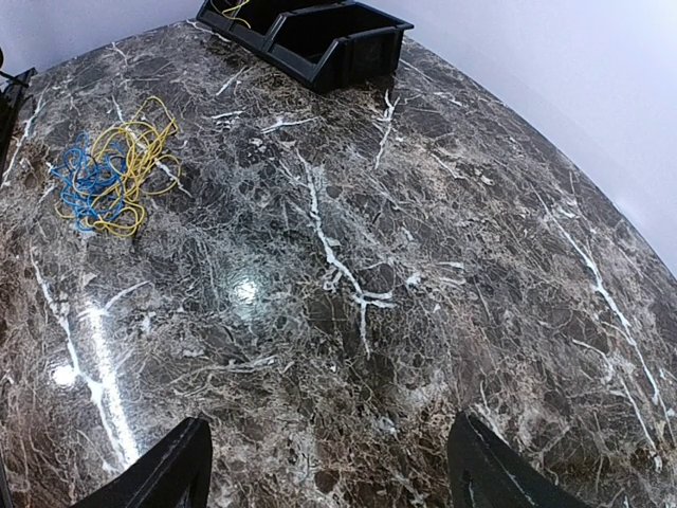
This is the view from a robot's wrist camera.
Q1. If I want the jaws centered on the black three-compartment tray seen at (346, 57) vertically in the wrist view, how far up or down do I go? Use a full sentence.
A1. The vertical component of the black three-compartment tray seen at (346, 57)'s offset from the gripper axis, in the wrist image, is 5.2 in up.

Q2. how much to nudge the hand left or right for the black three-compartment tray seen at (346, 57)
Use a full sentence.
A2. The sideways correction needed to align the end effector with the black three-compartment tray seen at (346, 57) is 0.8 in to the right.

